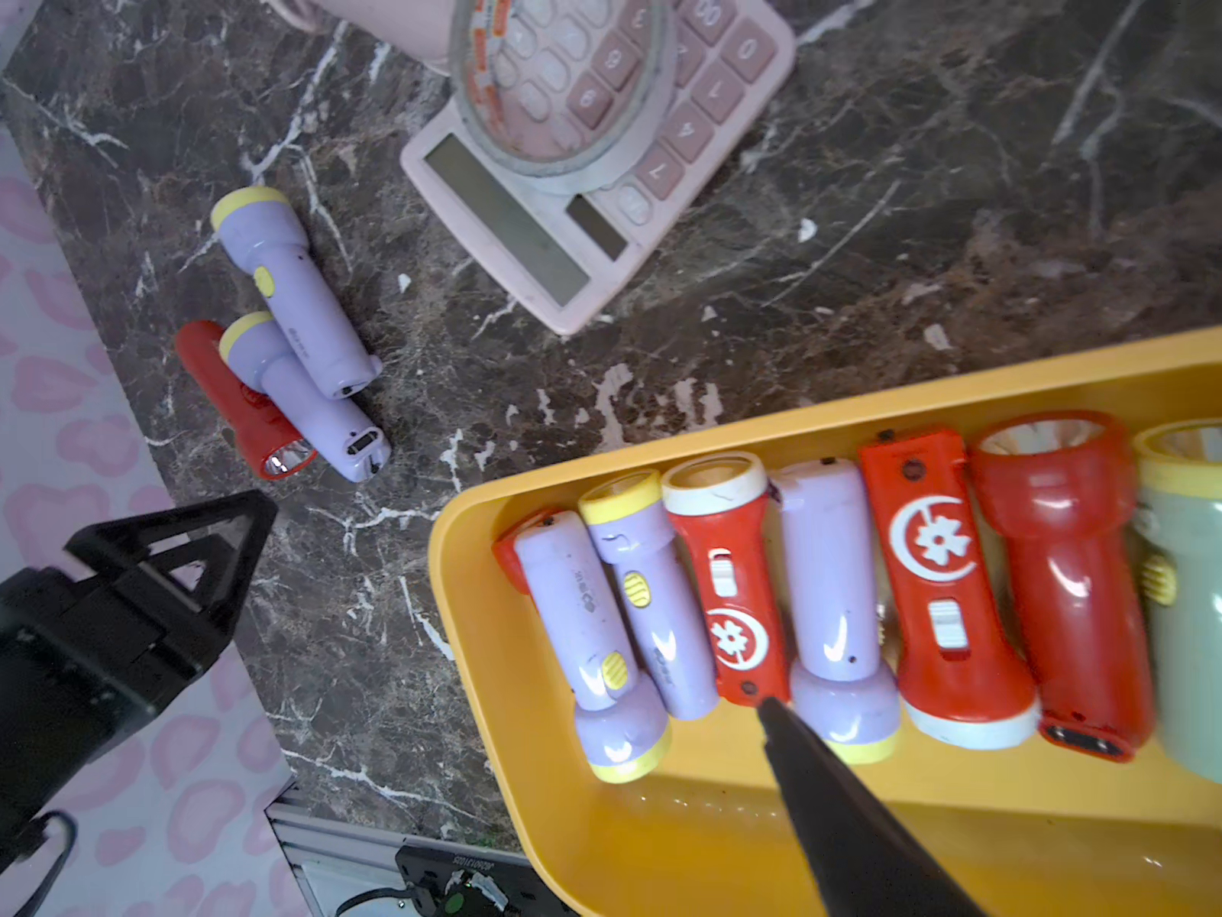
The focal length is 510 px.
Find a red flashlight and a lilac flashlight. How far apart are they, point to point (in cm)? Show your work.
Red flashlight: at (1054, 469), depth: about 16.9 cm
Lilac flashlight: at (254, 221), depth: about 30.8 cm
Offset in the image plane: about 38.0 cm
Depth offset = 30.8 - 16.9 = 13.9 cm
Distance = sqrt(offset in the image plane^2 + depth offset^2) = sqrt(38.0^2 + 13.9^2) = 40.5 cm
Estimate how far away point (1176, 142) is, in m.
0.187
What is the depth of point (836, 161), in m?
0.226
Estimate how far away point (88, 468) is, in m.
0.510
